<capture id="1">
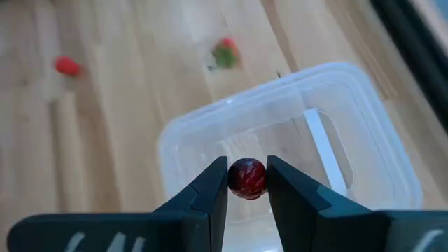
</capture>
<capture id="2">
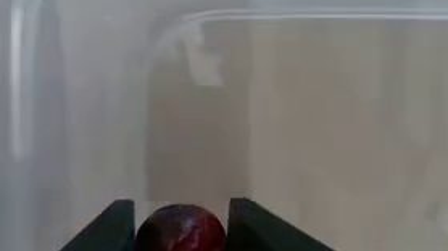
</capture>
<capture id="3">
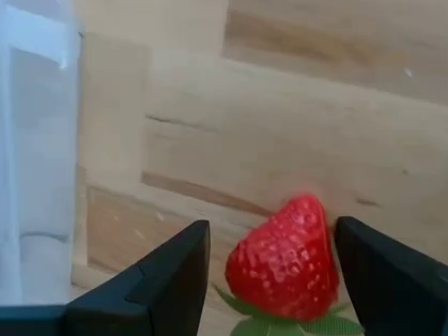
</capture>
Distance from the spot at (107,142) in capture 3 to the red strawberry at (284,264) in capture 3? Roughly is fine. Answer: About 7 cm apart.
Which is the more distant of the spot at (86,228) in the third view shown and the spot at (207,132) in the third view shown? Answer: I'd go with the spot at (86,228) in the third view shown.
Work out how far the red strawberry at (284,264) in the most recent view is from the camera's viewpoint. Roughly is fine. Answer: Roughly 9 cm.
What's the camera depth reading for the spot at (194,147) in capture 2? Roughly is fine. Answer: Somewhere near 12 cm.
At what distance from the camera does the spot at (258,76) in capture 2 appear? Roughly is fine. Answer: 11 cm.
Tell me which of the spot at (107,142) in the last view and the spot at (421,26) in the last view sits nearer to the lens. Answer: Pretty sure it's the spot at (421,26) in the last view.
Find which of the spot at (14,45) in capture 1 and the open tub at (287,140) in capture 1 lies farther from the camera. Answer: The spot at (14,45) in capture 1 lies farther out.
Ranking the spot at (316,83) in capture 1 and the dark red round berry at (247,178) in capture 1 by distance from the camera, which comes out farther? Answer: The spot at (316,83) in capture 1 is further away.
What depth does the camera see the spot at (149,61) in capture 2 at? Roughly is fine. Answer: Depth: 11 cm.
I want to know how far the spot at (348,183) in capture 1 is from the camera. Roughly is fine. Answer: I'd say 20 cm.
